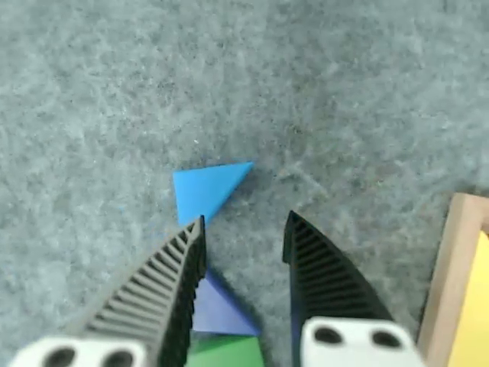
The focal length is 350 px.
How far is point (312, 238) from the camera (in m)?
0.11
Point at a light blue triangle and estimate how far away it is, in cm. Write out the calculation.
Location: (207, 189)
Endpoints: (211, 166), (217, 210)
Apparent size = √((217 - 211)² + (210 - 166)²) = 44 px
True size ≈ 1.8 cm
Depth = focal length × true size / apparent size = 350 × 1.8 / 44 = 14.3 cm
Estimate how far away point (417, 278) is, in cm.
15.8
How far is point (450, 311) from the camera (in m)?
0.15
